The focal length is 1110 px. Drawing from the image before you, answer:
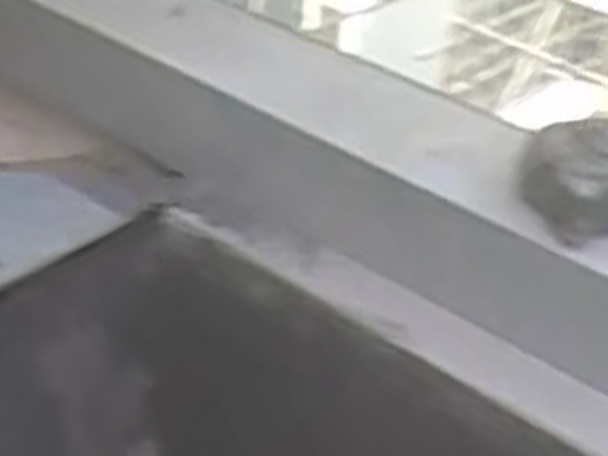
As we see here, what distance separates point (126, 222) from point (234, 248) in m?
0.078

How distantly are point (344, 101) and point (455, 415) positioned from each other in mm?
240

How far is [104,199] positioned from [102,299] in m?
0.075

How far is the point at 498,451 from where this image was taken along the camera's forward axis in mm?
635

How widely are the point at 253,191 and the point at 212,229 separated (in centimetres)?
3.9

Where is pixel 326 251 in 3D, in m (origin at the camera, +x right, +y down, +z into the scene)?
(0.015, 0.015, 0.732)

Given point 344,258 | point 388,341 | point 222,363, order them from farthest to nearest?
point 222,363 → point 344,258 → point 388,341

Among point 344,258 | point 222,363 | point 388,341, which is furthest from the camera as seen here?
point 222,363

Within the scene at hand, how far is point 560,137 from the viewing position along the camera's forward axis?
66.2 cm

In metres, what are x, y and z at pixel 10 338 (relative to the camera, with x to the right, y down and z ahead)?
(-0.184, 0.069, 0.692)

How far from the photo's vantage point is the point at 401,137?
0.746 m

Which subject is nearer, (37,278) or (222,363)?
(37,278)

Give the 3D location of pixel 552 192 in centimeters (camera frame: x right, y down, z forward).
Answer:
(14.3, -2.0, 64.0)

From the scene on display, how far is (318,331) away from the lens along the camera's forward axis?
2.259ft

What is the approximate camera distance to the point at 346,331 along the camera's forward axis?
67.3cm

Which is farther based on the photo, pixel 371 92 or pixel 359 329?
pixel 371 92

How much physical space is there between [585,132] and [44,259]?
0.345 metres

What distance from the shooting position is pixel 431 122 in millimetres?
742

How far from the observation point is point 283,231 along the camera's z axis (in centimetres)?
75.1

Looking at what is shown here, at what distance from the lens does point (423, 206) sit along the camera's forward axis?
69.0 cm

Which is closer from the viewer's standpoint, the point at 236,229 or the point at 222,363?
the point at 236,229

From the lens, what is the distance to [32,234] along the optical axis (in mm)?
725

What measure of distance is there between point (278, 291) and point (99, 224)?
13.2cm
